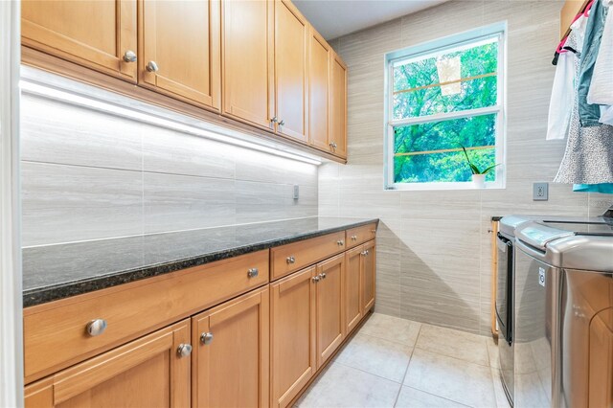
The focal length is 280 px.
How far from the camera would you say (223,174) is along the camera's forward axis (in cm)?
173

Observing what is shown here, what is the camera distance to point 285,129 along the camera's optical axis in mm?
1742

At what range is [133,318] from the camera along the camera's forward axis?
0.69 m

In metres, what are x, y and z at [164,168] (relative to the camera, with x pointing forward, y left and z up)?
(1.40, 0.71, 0.18)

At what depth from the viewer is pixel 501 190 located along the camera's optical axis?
2.03 m

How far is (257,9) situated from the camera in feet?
4.94

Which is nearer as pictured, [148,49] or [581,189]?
[148,49]

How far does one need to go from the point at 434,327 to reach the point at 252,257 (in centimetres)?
189

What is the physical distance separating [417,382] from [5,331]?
177cm

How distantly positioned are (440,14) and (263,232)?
223 cm

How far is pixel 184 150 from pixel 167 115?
283mm

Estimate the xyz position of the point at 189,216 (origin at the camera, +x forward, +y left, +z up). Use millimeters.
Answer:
(1515, 631, -69)

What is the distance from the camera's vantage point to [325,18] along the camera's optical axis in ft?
7.67

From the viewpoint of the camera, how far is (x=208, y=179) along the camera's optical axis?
1.63 metres

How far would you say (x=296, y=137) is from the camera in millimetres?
1837

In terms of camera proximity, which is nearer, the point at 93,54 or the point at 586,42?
the point at 93,54

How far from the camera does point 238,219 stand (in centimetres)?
181

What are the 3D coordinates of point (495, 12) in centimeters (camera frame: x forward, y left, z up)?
(205, -138, 139)

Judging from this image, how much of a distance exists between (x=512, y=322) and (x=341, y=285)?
2.97 feet

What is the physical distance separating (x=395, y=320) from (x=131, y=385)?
2.11m

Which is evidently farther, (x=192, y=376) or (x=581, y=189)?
(x=581, y=189)

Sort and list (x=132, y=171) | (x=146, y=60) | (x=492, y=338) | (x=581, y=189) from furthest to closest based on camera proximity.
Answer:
1. (x=492, y=338)
2. (x=581, y=189)
3. (x=132, y=171)
4. (x=146, y=60)

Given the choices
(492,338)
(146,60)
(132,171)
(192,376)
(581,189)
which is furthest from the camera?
(492,338)
